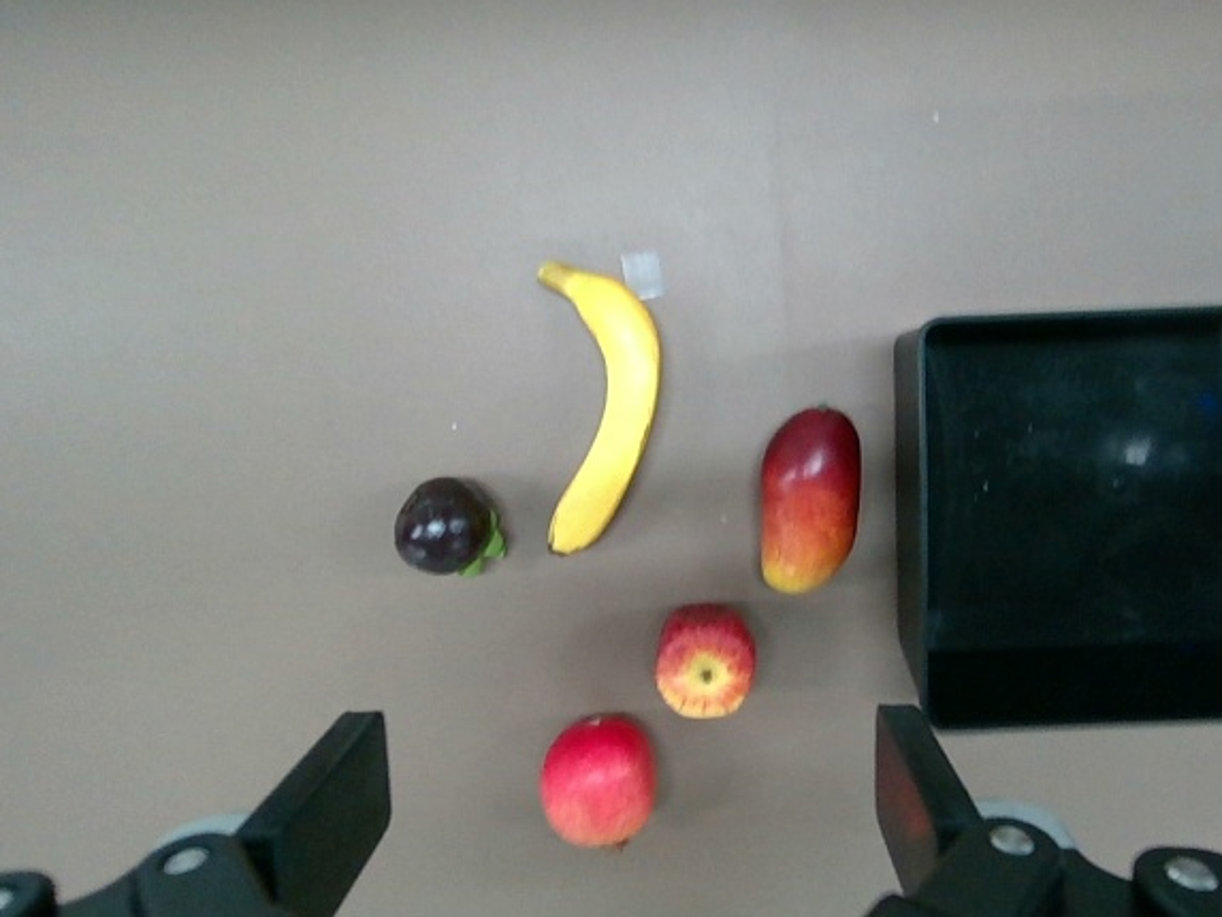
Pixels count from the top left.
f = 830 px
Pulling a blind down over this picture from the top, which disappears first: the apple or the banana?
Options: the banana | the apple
the banana
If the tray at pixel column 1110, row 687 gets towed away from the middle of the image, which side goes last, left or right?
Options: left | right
left
